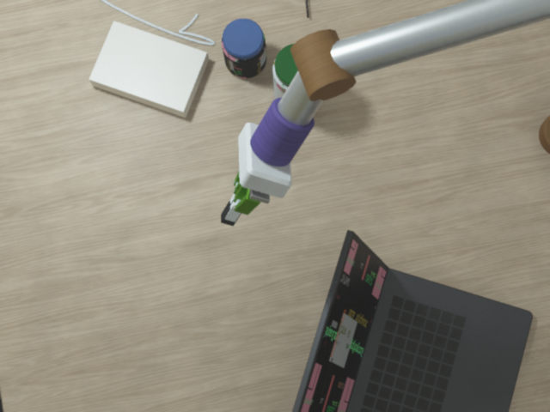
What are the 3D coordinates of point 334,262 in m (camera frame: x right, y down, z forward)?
(0.091, 0.086, 1.379)

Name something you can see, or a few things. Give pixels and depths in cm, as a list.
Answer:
- box (149,69): 141.5 cm

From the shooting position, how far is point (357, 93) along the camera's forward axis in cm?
143.3

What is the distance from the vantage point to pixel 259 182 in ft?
3.37

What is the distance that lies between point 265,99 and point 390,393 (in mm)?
490

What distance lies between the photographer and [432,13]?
0.92m

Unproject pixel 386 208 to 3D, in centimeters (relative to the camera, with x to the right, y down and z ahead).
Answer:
(17.1, 0.3, 139.4)

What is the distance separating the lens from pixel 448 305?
1.35m

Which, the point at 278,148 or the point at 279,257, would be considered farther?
the point at 279,257

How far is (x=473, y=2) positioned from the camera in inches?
35.37

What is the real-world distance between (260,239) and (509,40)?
0.51 metres

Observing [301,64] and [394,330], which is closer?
[301,64]

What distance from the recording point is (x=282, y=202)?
55.09 inches

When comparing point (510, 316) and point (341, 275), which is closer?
point (341, 275)

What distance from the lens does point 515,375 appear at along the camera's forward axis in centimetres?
132.8

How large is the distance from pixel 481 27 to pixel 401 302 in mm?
558

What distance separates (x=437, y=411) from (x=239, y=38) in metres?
0.62

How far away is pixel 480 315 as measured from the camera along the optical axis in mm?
1346
